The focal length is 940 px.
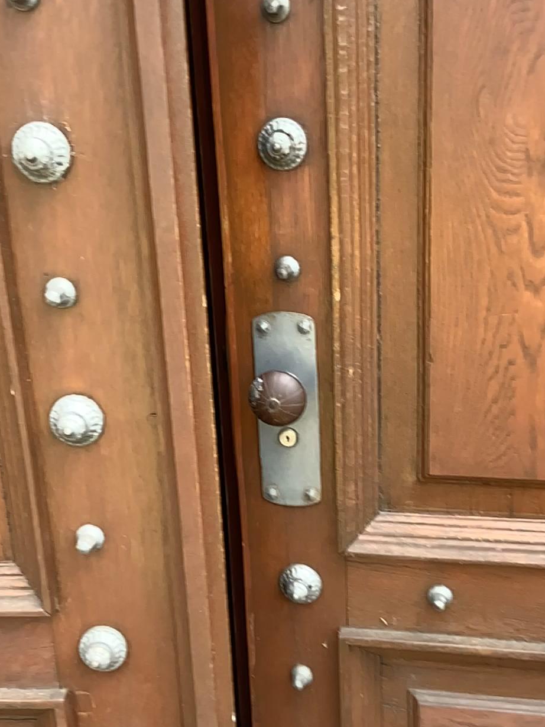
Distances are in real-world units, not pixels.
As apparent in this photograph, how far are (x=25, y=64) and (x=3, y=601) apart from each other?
2.13 ft

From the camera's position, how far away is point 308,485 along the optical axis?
50.1 inches

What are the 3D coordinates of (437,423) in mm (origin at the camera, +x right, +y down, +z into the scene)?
(216, 79, 1227)

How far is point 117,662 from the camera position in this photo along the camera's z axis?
121 centimetres

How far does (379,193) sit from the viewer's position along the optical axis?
3.82ft

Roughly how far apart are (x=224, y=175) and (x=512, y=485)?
552 mm

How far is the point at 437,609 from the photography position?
50.9 inches

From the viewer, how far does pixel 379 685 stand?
137 centimetres

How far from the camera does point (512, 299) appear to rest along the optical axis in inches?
45.4

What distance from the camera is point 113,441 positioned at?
112cm

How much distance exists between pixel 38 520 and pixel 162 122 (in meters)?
0.51

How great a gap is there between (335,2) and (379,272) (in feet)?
1.06

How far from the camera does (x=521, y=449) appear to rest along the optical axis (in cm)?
121

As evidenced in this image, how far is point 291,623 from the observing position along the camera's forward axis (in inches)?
53.3

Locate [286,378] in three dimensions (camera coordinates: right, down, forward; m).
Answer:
(0.02, 0.02, 1.22)

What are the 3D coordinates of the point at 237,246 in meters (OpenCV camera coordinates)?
(-0.04, -0.15, 1.20)

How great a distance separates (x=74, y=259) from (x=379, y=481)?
1.65 ft
